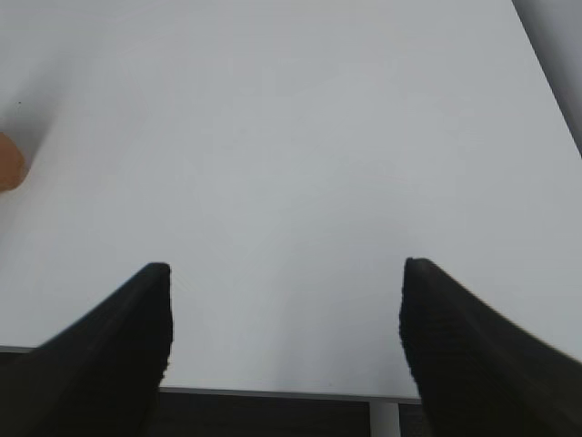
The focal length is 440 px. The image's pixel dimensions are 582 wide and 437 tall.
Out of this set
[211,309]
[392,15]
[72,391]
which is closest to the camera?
[72,391]

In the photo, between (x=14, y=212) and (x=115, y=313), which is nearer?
(x=115, y=313)

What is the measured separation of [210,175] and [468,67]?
332 mm

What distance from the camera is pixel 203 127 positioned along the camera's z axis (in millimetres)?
486

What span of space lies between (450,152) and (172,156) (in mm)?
286

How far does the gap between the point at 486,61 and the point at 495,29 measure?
0.07m

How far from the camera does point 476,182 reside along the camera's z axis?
0.43 m

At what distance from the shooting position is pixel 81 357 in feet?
0.25

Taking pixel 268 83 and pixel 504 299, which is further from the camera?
pixel 268 83

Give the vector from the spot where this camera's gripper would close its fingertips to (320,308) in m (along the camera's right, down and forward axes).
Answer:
(0.024, 0.061, 0.243)

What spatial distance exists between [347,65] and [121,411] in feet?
1.67

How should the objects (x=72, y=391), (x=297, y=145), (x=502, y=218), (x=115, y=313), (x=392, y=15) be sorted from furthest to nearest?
(x=392, y=15), (x=297, y=145), (x=502, y=218), (x=115, y=313), (x=72, y=391)

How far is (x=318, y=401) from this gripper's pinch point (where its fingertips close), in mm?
252

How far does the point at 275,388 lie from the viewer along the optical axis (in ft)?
1.08

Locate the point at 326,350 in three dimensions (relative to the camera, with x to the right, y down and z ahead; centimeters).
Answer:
(2.6, 11.5, 34.5)

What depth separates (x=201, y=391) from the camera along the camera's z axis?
0.34 m

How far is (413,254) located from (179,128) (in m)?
0.28

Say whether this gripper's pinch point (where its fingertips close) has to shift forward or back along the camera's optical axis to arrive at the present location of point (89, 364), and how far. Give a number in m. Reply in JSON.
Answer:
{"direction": "back", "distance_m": 0.047}

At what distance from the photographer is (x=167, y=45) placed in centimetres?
57.3

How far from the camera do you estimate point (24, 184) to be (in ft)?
1.46

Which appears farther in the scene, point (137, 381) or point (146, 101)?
point (146, 101)

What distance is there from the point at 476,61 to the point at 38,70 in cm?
53.1

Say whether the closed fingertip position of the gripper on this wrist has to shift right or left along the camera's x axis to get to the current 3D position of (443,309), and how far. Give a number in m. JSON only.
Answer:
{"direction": "right", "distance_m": 0.032}

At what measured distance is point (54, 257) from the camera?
0.40 metres

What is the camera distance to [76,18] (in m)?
0.61

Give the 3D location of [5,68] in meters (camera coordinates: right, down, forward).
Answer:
(-0.352, -0.163, 0.552)

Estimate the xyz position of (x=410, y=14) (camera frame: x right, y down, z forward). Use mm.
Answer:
(157, -251, 601)
